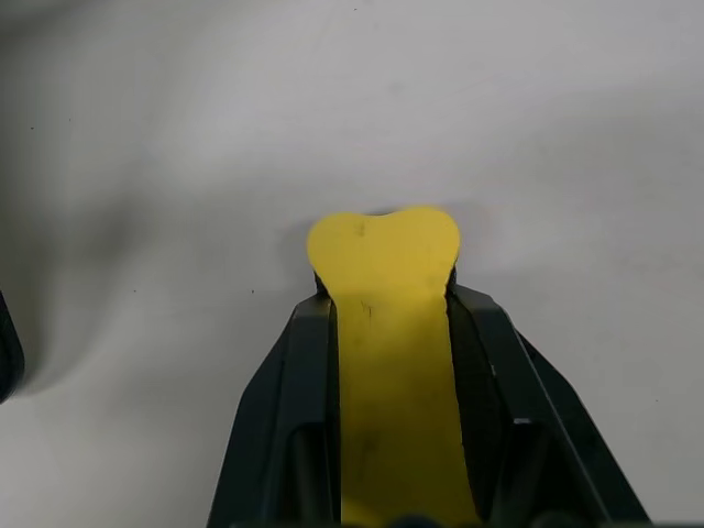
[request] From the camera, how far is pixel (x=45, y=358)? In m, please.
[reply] 0.107 meters
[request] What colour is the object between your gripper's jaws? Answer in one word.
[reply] Yellow
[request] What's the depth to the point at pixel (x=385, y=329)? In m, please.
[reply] 0.089 meters
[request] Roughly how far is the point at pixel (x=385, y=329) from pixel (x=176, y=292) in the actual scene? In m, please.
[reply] 0.057 meters
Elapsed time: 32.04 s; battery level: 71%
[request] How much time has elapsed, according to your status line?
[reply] 32.04 s
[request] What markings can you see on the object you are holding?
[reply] Small dark smudges and scuffs
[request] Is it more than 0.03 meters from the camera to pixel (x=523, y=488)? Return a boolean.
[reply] True
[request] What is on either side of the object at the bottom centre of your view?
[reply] They are the dark jaws of the gripper.
